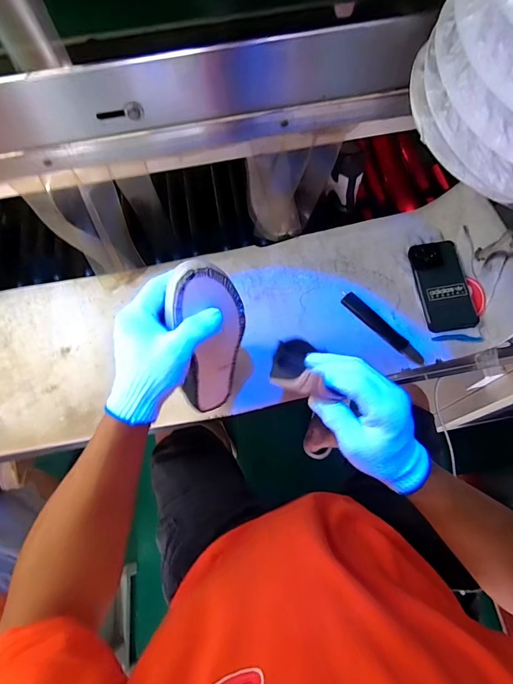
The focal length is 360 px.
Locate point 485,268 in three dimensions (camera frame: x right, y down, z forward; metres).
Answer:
(0.386, -0.123, 0.584)

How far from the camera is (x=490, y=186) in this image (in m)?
0.377

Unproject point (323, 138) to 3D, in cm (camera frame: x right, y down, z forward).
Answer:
(9.7, -28.4, 50.5)

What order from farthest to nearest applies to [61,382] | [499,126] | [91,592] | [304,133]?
[61,382], [304,133], [91,592], [499,126]

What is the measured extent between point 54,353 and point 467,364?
2.280 ft

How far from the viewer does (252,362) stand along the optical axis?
596 mm

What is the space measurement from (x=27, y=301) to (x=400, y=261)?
0.680 metres

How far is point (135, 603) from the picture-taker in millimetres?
1096

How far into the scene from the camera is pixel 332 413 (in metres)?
0.376

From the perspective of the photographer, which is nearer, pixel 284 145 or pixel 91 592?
pixel 91 592

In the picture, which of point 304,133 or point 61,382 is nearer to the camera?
point 304,133

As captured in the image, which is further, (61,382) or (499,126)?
(61,382)

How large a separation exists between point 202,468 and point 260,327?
30.0 cm

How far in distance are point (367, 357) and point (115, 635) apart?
107.6cm

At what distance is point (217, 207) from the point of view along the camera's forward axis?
31.66 inches

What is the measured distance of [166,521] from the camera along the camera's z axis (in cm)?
63.6

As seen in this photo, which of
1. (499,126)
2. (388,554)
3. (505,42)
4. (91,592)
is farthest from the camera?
(388,554)

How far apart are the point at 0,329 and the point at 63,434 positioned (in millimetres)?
244

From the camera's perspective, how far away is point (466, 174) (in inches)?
15.14

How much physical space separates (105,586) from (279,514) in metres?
0.239

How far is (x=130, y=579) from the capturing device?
43.77 inches

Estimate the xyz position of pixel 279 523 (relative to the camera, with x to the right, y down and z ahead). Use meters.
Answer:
(0.033, 0.242, 0.481)

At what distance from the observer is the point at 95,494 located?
14.39 inches
